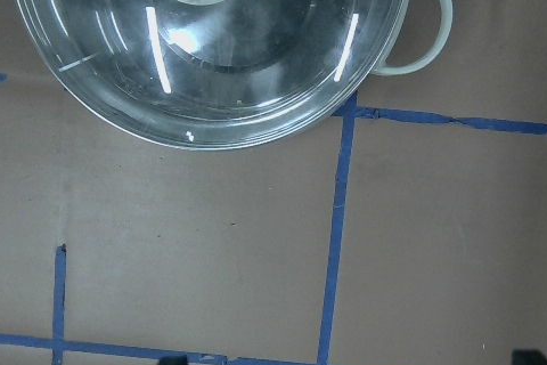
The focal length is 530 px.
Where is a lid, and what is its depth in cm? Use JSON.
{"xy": [210, 24], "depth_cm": 41.9}
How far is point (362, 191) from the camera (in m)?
0.47
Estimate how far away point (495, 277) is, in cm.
47.4
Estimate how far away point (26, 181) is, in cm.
46.7
